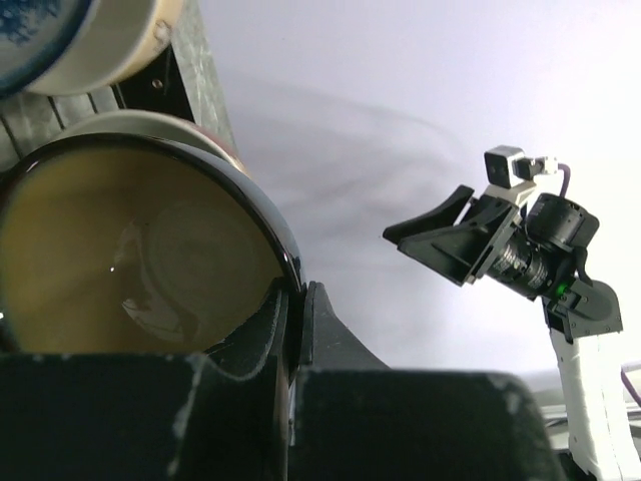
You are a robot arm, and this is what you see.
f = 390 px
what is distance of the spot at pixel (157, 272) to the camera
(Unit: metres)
0.179 m
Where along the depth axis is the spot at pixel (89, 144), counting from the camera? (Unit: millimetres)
128 mm
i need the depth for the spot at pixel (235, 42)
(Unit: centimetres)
57.3 cm
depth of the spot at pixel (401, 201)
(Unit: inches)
26.5 in
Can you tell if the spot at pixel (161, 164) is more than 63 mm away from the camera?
yes
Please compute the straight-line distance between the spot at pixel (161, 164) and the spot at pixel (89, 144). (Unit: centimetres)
2.5 cm
